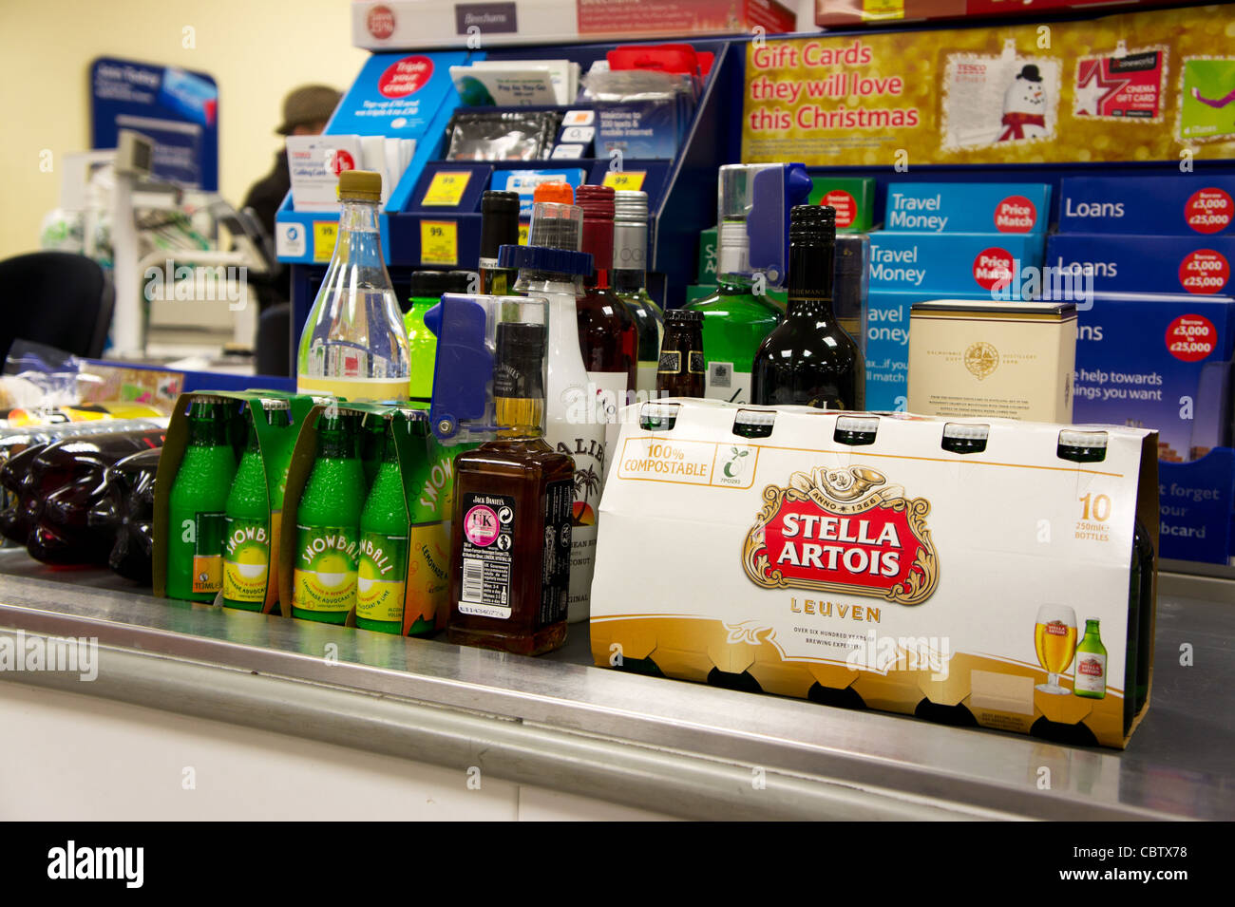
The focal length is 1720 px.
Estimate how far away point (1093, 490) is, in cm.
89.0
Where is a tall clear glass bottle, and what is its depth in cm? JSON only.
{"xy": [356, 309], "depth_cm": 117.9}
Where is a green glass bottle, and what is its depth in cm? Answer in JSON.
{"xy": [251, 520], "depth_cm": 106.6}
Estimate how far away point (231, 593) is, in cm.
108.2
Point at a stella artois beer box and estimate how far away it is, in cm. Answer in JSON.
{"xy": [887, 563], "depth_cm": 91.6}
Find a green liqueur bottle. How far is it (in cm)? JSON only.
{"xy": [733, 295], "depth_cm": 112.7}
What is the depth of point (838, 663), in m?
0.930
